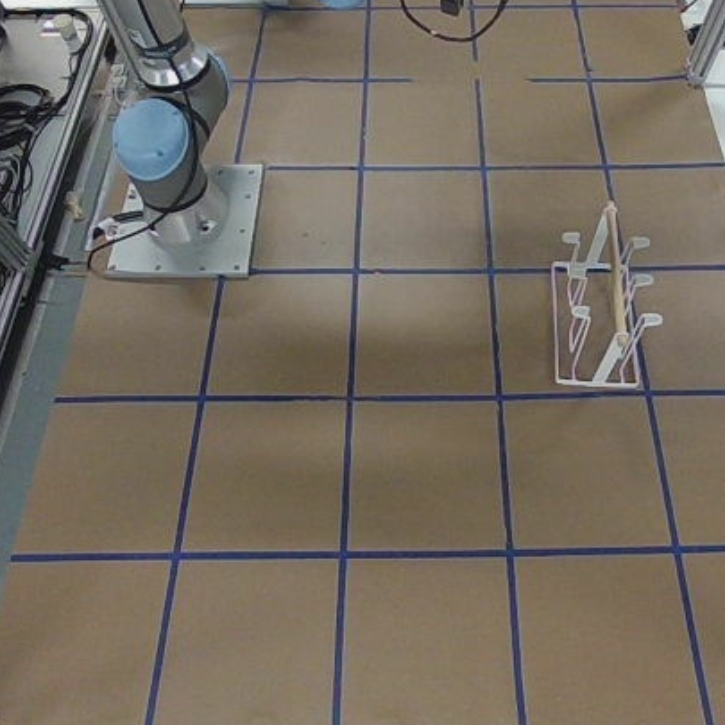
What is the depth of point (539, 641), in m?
0.89
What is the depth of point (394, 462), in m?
1.01
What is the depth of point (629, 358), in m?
1.08
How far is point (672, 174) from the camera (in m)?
1.28
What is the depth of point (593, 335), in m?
1.11
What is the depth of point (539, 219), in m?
1.23
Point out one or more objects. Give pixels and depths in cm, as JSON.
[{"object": "white wire cup rack", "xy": [597, 328], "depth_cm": 111.7}]
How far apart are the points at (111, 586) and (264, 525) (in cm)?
22.0
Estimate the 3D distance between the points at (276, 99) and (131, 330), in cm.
57.7
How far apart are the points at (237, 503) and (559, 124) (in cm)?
94.1
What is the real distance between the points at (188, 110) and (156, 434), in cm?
52.2
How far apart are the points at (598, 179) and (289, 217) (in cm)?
59.8
